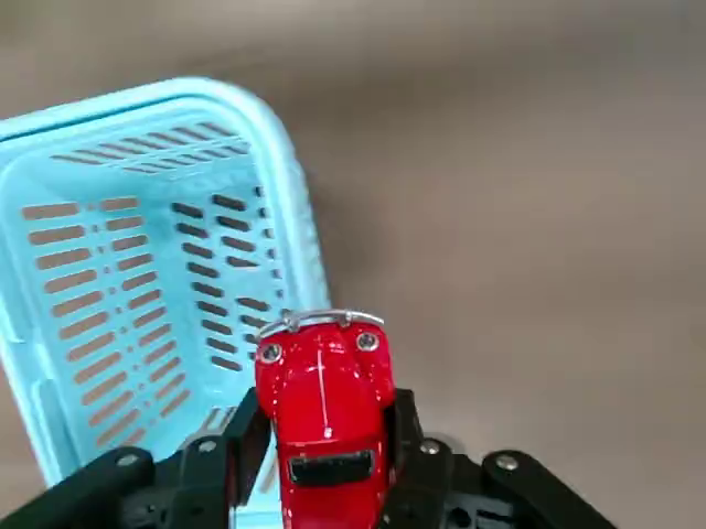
Prompt: I need to know if the red toy car at (325, 485) is closer than 7cm to the camera.
Response: no

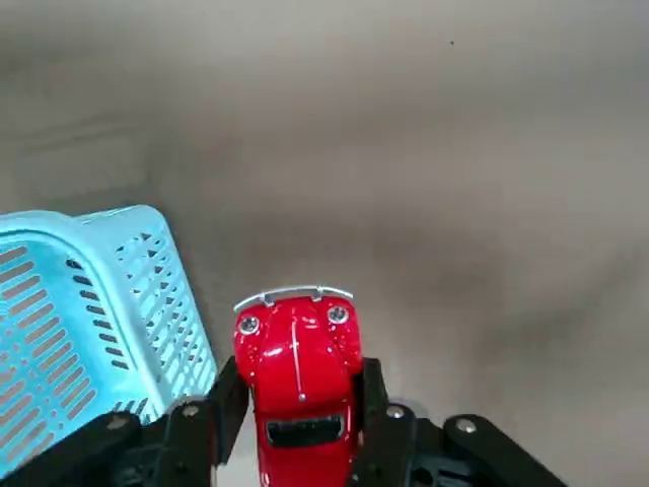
Prompt: I need to know if the red toy car at (297, 375) is closer than 7.9cm to the camera.
Response: no

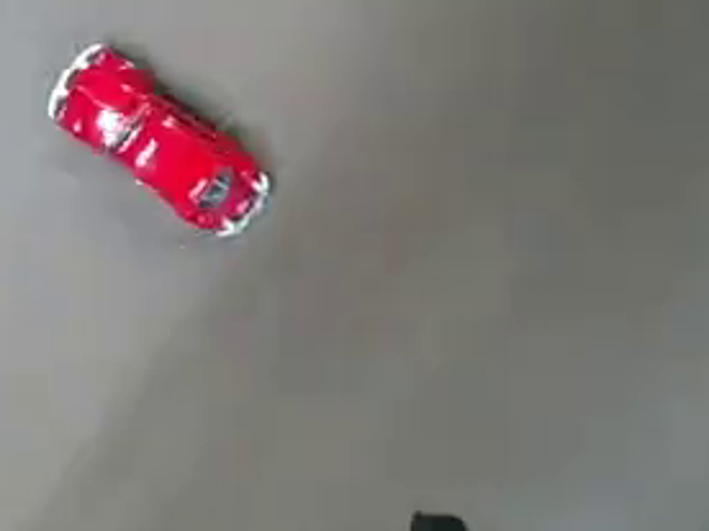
Prompt: I need to know if the toy car at (163, 139) is closer than 20cm to the camera.
Response: no

